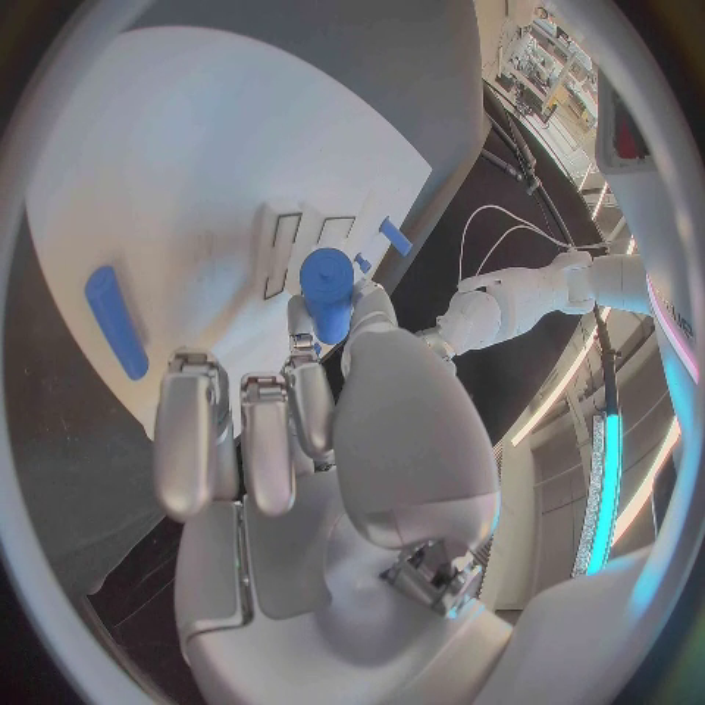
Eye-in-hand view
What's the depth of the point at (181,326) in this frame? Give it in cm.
roughly 9.6 cm
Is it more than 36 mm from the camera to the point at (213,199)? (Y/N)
Y
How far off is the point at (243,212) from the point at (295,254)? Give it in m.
roughly 0.046 m
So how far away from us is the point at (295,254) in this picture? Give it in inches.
roughly 5.1 in
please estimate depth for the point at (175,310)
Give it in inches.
roughly 3.4 in
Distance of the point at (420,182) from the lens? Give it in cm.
roughly 24.1 cm
